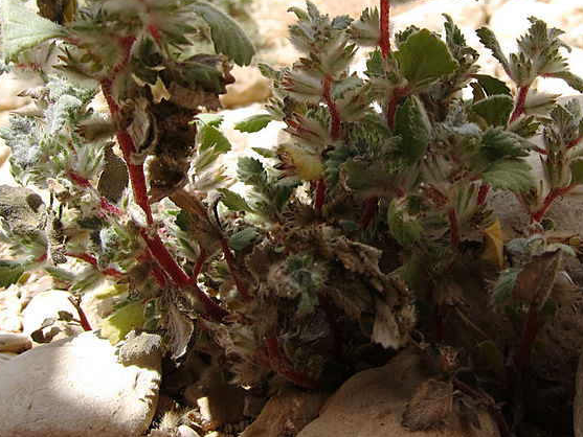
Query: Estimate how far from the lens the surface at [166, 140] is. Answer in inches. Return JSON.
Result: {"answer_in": 14.7}
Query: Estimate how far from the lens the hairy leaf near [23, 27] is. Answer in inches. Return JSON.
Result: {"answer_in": 14.3}
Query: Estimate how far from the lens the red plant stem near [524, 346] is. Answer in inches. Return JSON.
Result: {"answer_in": 16.6}
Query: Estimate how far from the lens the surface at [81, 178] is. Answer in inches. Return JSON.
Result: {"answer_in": 16.8}
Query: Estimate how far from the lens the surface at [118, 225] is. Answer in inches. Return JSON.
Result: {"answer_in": 16.4}
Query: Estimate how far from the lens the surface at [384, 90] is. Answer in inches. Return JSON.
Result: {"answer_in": 16.0}
